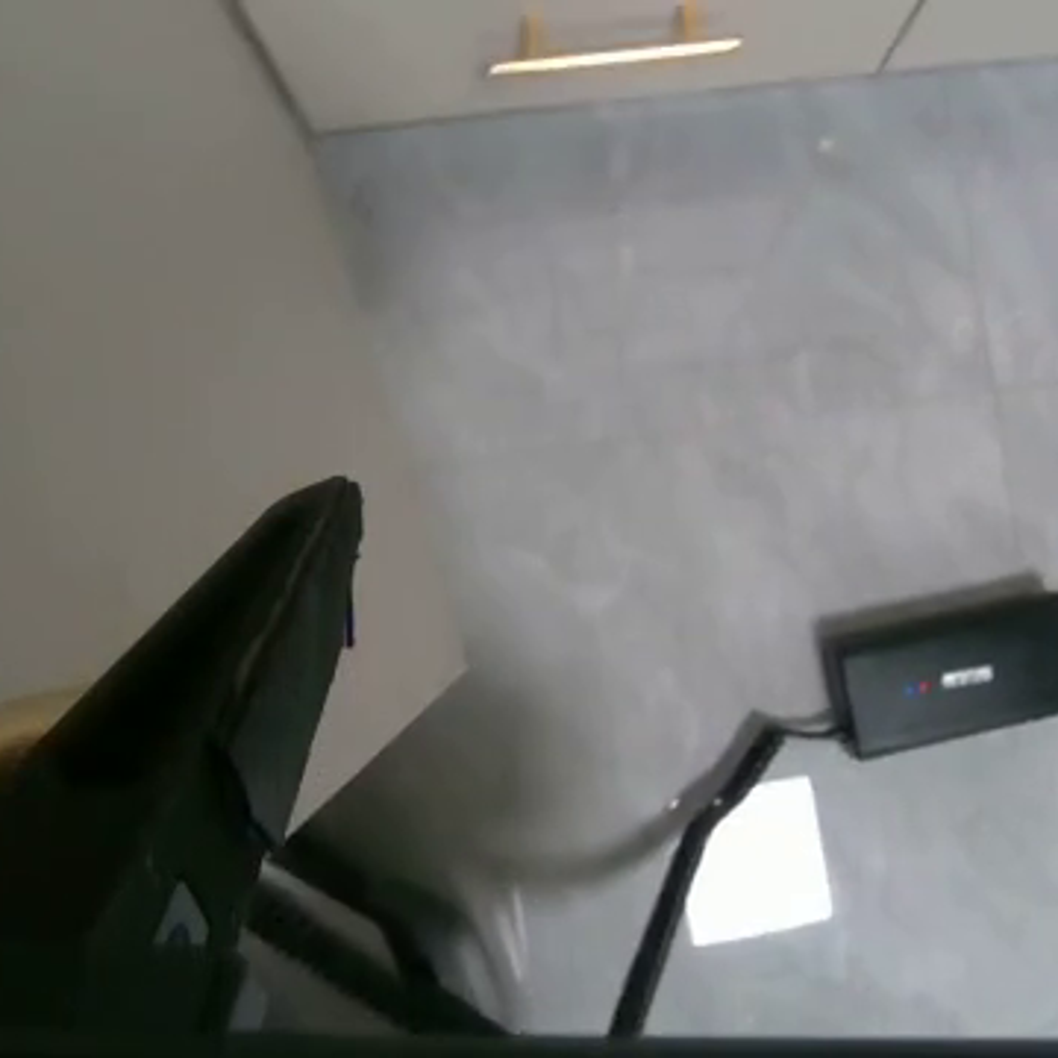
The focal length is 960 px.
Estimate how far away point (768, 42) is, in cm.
65.9
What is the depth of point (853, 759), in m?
0.793
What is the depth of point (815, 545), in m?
0.806
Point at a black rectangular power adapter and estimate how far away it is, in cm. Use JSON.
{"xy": [938, 677], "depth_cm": 75.3}
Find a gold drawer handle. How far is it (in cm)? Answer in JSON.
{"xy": [692, 45], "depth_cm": 62.1}
